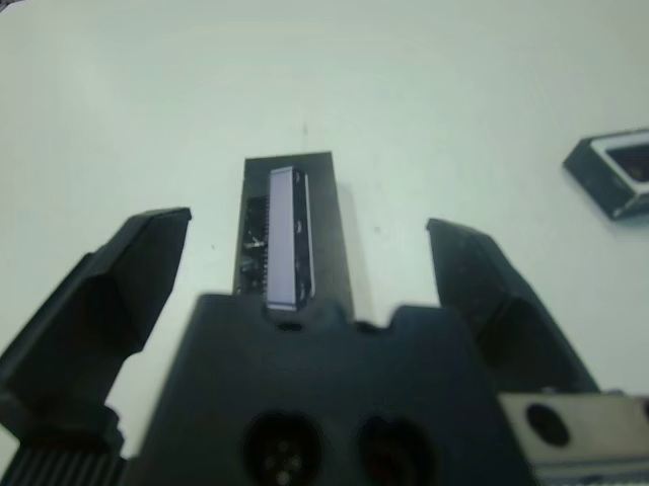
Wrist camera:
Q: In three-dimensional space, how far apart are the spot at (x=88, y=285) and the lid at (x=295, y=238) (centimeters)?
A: 9.5cm
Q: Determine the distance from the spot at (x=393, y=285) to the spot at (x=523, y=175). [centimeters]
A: 11.6cm
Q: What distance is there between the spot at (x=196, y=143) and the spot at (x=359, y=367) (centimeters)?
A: 23.2cm
